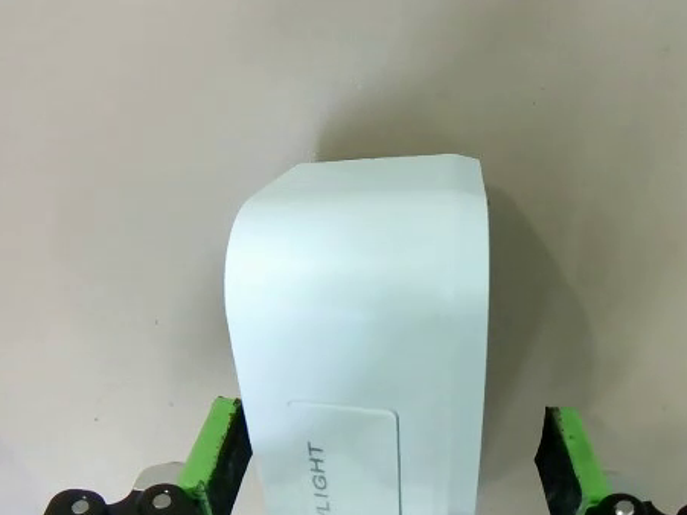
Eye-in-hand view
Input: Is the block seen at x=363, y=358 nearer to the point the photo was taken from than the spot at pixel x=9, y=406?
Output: yep
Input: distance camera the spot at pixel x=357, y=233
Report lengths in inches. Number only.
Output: 3.7
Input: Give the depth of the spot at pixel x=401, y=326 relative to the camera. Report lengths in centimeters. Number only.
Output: 9.1
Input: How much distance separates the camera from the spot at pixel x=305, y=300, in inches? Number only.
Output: 3.7
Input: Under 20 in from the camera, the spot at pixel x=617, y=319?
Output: yep
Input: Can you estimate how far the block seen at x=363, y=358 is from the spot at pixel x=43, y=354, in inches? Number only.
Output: 6.5
